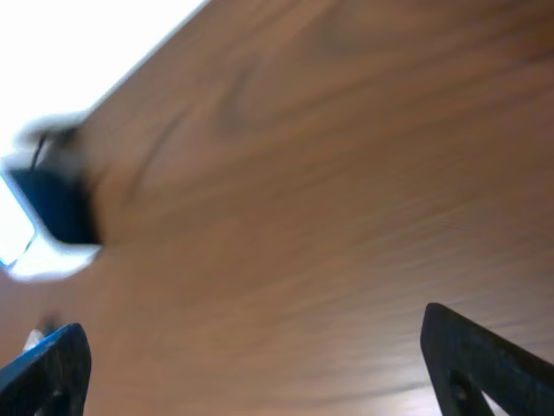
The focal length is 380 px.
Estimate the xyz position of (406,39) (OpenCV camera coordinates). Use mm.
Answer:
(68, -89, 203)

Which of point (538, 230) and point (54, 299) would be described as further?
point (54, 299)

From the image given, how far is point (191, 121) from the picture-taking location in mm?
293

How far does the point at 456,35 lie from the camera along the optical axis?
0.626 ft

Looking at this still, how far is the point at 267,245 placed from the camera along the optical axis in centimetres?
26.6

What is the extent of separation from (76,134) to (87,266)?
0.483 ft

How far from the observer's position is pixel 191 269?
31.2 centimetres

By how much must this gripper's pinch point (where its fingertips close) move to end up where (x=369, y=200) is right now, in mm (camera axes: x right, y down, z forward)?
(62, -39, 129)

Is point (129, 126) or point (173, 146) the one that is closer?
point (173, 146)

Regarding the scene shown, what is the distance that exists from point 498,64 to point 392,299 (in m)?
0.132

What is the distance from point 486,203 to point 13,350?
0.682 meters

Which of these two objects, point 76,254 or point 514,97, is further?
point 76,254

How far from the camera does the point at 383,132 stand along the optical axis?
215mm

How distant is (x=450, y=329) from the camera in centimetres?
7.9

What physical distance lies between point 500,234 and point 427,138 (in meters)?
0.059

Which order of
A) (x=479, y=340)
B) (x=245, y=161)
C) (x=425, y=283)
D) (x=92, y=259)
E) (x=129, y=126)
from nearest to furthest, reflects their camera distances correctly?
1. (x=479, y=340)
2. (x=425, y=283)
3. (x=245, y=161)
4. (x=129, y=126)
5. (x=92, y=259)

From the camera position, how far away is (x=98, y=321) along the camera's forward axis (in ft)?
1.325

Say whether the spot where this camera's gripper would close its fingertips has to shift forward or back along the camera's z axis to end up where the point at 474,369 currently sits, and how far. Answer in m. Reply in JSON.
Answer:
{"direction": "back", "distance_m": 0.022}

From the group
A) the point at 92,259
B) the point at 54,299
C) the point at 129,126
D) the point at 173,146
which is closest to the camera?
the point at 173,146

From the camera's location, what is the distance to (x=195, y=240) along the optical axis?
305mm

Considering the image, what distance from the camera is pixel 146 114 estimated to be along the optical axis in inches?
12.65

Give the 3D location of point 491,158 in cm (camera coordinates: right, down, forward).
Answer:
(10.3, -2.4, 19.0)

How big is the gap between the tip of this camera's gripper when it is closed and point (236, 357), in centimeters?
21.8

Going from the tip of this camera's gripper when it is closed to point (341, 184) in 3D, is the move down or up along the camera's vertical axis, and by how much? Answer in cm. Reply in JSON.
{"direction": "up", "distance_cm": 4.9}

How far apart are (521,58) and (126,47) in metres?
0.273

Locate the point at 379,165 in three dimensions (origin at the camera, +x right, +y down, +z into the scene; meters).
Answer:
(0.057, -0.024, 0.218)

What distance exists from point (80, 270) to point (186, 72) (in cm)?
27.0
